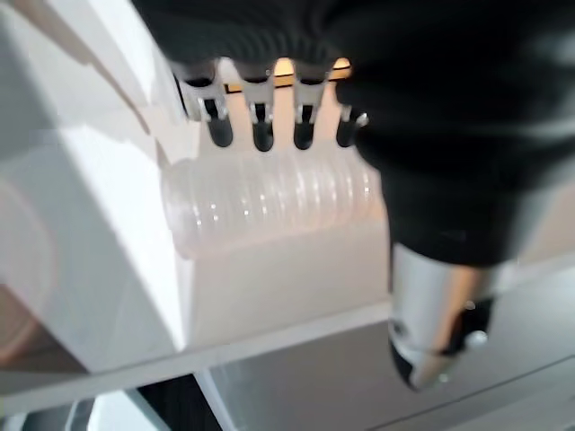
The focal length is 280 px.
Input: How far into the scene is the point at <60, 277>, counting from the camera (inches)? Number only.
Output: 4.0
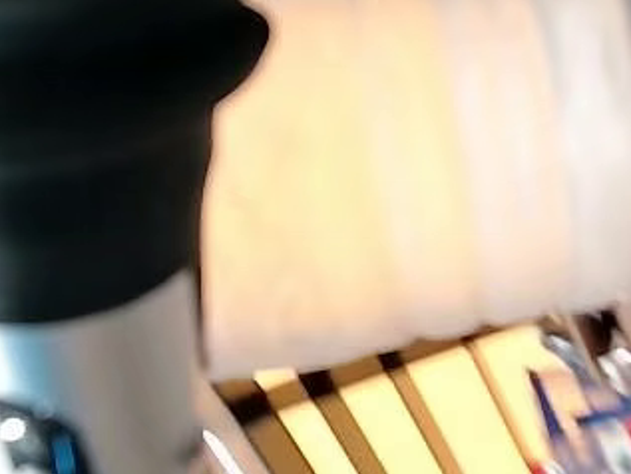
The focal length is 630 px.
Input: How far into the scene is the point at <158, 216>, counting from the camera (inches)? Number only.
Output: 2.5
